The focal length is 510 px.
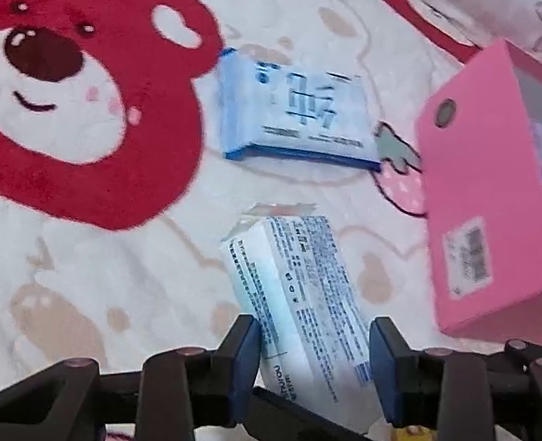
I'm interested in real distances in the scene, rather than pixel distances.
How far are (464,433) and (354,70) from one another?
1.253ft

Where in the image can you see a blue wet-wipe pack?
[297, 108]

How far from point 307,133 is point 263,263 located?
20.0 centimetres

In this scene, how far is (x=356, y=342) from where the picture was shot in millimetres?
157

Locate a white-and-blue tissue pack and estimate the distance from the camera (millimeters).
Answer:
[300,280], 158 millimeters

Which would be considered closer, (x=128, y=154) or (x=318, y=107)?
(x=128, y=154)

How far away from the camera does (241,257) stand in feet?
0.531

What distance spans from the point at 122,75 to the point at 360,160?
0.175 meters

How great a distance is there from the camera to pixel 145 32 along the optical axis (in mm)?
329

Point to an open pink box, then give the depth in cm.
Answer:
(485, 197), 32.7 cm

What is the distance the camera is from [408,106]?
42.9 centimetres

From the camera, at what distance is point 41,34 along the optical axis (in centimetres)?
28.9

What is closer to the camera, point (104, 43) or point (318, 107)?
point (104, 43)

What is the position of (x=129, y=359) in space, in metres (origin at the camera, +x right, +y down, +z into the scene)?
(-0.069, 0.068, 0.239)

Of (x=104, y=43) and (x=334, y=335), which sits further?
(x=104, y=43)

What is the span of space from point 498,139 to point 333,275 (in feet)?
0.727

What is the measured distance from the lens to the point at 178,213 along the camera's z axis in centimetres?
29.1

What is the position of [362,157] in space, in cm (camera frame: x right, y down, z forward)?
(6.5, -4.5, 36.3)

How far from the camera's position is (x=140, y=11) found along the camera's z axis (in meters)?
0.335

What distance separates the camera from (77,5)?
0.309 m
